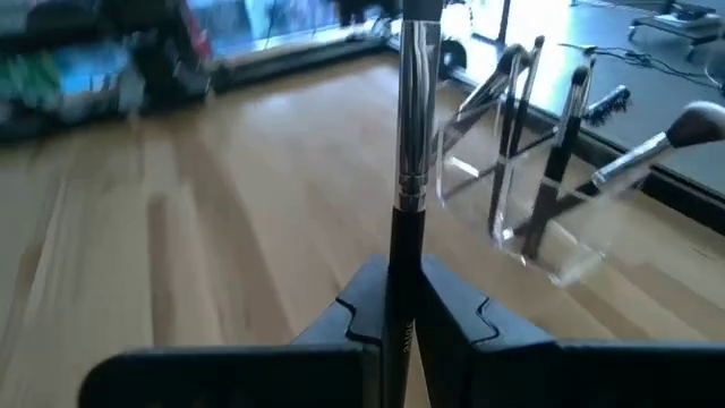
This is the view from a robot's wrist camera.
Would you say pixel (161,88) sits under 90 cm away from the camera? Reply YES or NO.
YES.
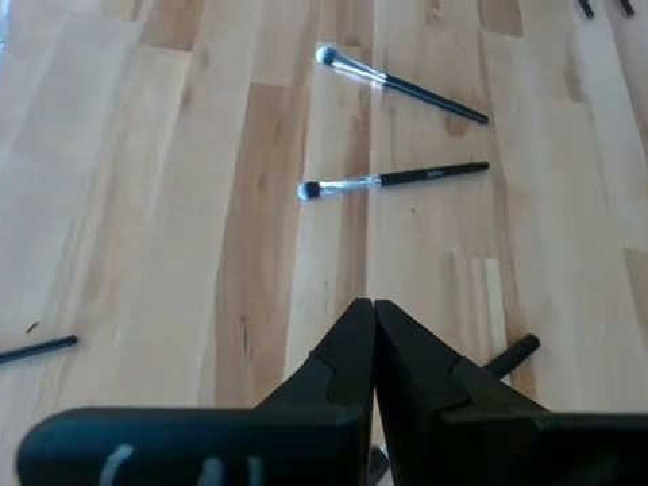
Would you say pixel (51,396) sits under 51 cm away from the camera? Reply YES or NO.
YES.
